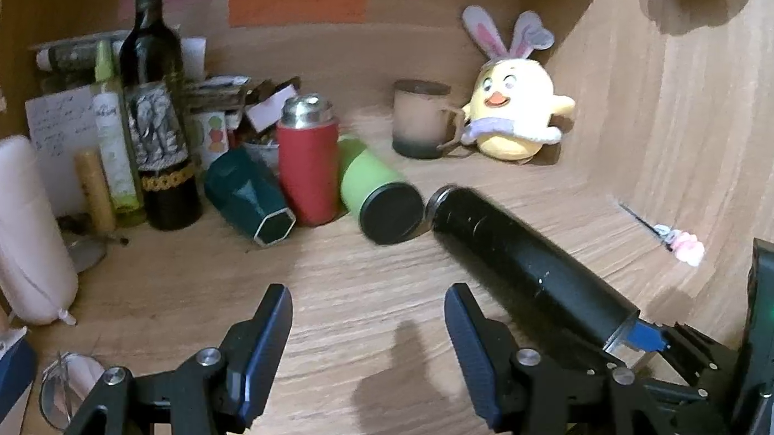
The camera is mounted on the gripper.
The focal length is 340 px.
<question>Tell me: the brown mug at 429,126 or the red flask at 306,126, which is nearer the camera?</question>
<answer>red flask</answer>
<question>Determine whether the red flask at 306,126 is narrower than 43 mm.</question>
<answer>no</answer>
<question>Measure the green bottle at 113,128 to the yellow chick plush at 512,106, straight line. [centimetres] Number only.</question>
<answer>54.1</answer>
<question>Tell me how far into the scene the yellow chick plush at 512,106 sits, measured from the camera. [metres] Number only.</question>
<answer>0.482</answer>
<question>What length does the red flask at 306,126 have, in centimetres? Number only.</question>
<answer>13.3</answer>
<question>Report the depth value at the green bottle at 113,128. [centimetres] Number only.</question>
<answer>28.1</answer>
